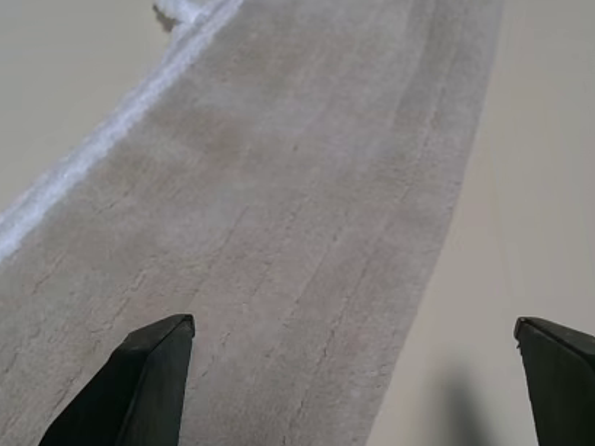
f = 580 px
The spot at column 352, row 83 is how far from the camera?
Close to 23.5 centimeters.
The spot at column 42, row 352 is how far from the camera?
Close to 15.1 centimeters.
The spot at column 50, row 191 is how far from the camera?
Close to 19.5 centimeters.
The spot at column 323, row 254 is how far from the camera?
Close to 17.9 centimeters.
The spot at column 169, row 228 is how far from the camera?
Close to 18.3 centimeters.
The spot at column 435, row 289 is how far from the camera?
Close to 17.5 centimeters.
